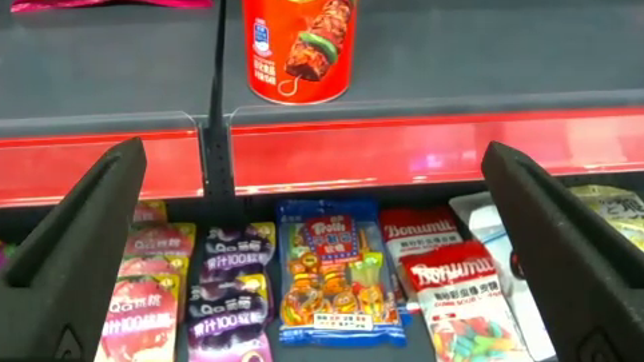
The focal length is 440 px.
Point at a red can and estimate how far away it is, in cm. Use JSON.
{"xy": [298, 7], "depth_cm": 22.0}
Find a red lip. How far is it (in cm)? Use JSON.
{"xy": [418, 139], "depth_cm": 25.2}
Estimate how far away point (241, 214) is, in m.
0.704
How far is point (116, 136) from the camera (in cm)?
24.8
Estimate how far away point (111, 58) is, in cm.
31.3
